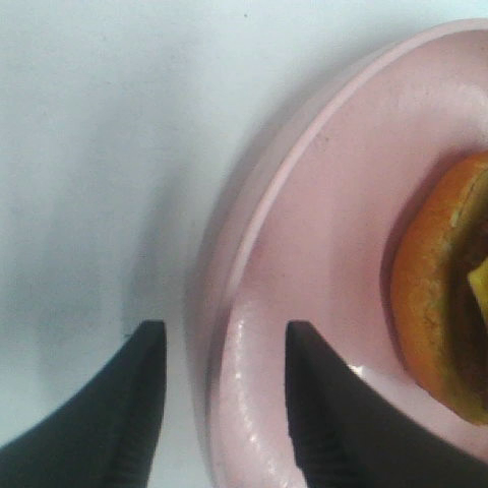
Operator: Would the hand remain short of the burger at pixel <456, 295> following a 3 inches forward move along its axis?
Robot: No.
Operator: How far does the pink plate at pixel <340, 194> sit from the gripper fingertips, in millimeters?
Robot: 80
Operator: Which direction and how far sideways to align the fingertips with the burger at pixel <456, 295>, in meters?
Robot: right 0.075
